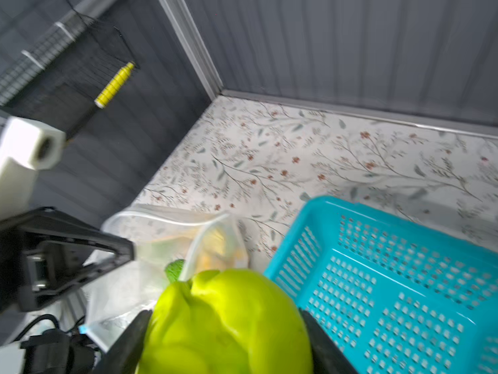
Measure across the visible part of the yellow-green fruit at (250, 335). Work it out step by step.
Physical size ≈ 5.3 cm
Edges: (146, 335), (307, 335)
Apparent size = 307 - 146 = 161 px
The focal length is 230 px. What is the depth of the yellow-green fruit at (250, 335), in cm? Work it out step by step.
Distance = focal length * physical size / apparent size = 230 * 5.3 / 161 = 7.6 cm
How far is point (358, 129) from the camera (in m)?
0.49
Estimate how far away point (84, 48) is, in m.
0.53
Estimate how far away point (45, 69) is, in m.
0.49
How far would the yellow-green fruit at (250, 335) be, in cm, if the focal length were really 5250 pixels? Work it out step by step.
Distance = focal length * physical size / apparent size = 5250 * 5.3 / 161 = 172.8 cm
